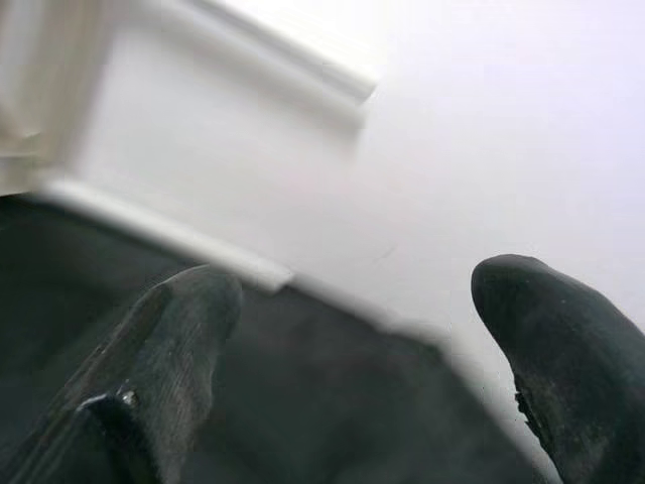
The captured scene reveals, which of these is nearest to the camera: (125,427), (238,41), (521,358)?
(125,427)

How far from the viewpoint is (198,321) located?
0.074m

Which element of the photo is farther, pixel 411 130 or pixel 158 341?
pixel 411 130

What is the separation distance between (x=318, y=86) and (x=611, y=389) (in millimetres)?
514

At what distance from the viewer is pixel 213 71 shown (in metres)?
0.521

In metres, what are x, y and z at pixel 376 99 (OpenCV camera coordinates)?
(0.072, -0.182, 0.536)

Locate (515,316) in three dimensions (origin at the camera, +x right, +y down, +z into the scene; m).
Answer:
(0.040, 0.016, 0.084)

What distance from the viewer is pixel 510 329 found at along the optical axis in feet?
0.284

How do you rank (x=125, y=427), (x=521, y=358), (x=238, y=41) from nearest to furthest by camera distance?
(x=125, y=427) → (x=521, y=358) → (x=238, y=41)

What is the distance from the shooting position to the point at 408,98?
53.9cm

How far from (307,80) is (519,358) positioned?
1.628 ft

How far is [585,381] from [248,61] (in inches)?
20.61

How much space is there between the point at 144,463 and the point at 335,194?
56.2 cm

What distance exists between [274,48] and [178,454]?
1.639 feet

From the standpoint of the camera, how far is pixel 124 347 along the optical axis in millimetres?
64

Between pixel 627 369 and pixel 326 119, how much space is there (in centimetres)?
52.5

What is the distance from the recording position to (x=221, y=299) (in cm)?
8.5

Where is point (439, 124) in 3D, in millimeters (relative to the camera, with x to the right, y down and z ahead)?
(163, -155, 558)

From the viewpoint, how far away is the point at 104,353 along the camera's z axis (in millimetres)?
65

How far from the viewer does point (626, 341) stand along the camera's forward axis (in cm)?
6.3

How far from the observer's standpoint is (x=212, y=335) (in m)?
0.080

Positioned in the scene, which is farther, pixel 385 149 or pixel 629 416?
pixel 385 149

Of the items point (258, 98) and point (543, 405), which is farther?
point (258, 98)
